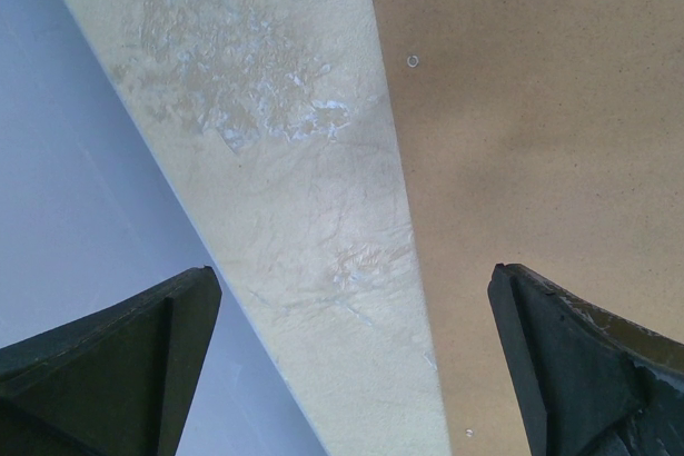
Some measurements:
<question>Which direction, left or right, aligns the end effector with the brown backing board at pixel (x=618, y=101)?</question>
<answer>Right</answer>
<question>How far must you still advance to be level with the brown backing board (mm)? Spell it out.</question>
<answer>Sixty-one millimetres</answer>
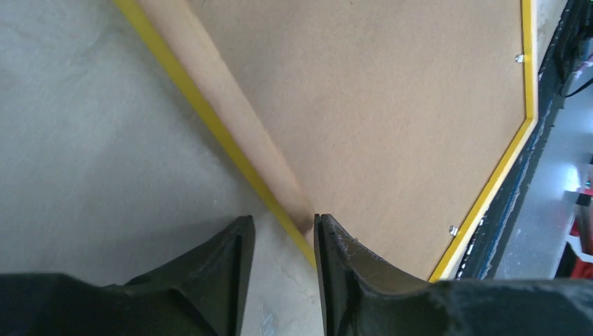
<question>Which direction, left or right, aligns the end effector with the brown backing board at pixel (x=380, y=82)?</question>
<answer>Right</answer>
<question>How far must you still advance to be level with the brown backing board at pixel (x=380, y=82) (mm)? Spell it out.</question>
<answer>Eighty-five millimetres</answer>
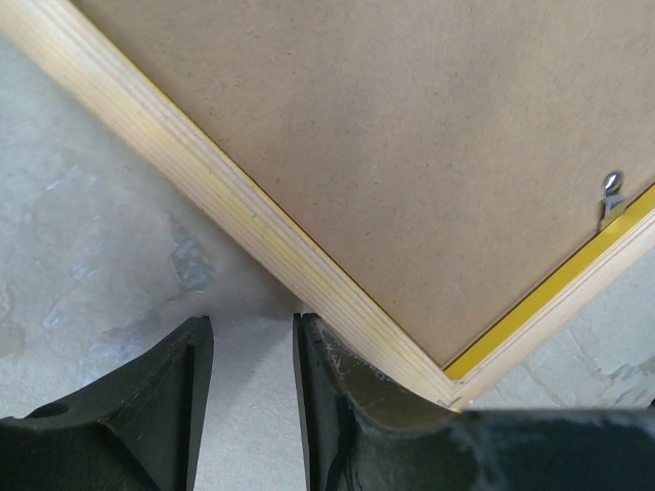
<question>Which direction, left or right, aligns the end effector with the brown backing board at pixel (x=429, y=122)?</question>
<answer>Right</answer>
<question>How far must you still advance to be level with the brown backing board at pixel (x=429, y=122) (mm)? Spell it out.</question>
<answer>Thirty-eight millimetres</answer>
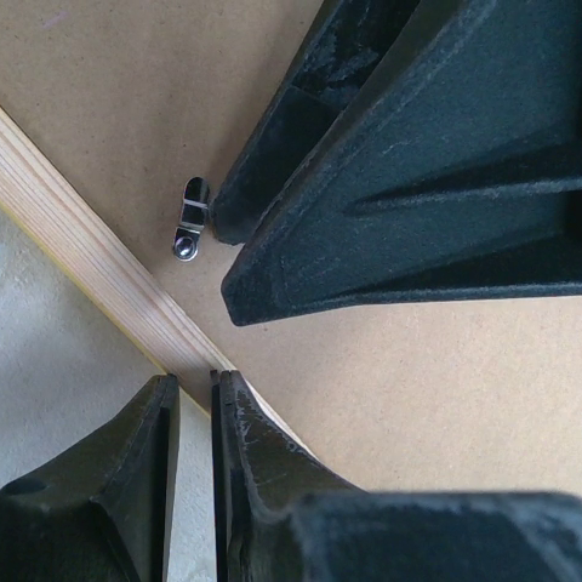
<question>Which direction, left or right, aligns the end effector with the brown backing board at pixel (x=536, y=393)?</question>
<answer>Right</answer>
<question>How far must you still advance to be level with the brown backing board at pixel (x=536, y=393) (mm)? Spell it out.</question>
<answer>Forty-seven millimetres</answer>
